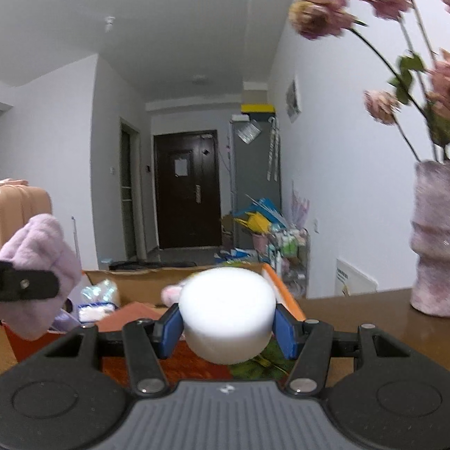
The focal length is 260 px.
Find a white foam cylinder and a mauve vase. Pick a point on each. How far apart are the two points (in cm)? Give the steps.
White foam cylinder: at (226, 305), depth ≈ 12.8 cm
Mauve vase: at (447, 212), depth ≈ 26.9 cm
Offset across the image ≈ 32.3 cm
Depth offset = 26.9 - 12.8 = 14.1 cm
Distance = √(offset across the image² + depth offset²) = √(32.3² + 14.1²) = 35.2 cm
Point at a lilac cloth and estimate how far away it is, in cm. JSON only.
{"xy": [38, 247], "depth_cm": 14.7}
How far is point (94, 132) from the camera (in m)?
2.309
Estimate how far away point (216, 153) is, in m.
4.408
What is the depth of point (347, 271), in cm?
115.7
